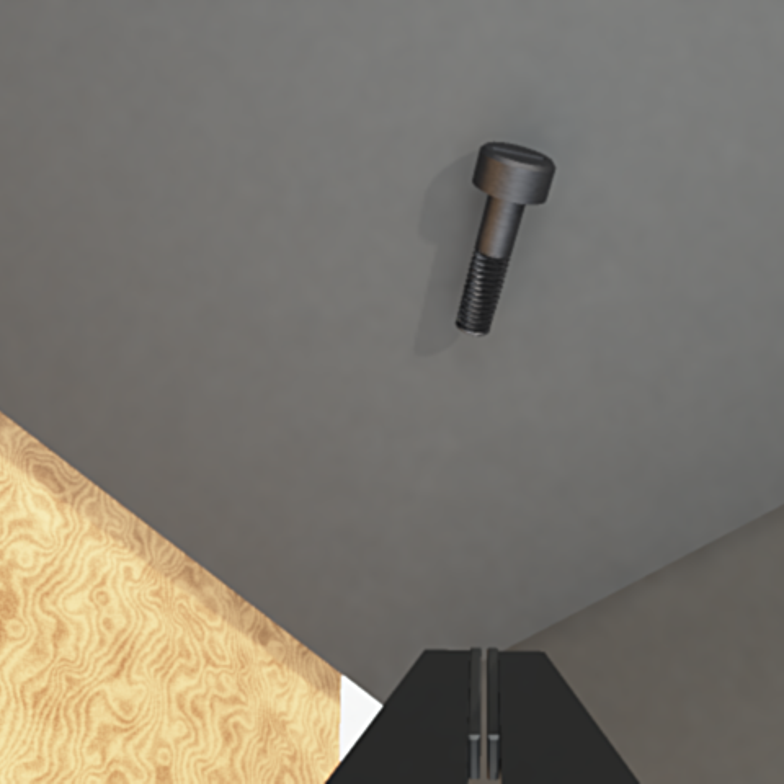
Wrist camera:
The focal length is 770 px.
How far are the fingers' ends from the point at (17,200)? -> 360 mm
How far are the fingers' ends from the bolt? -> 274 mm
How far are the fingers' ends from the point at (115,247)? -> 343 mm
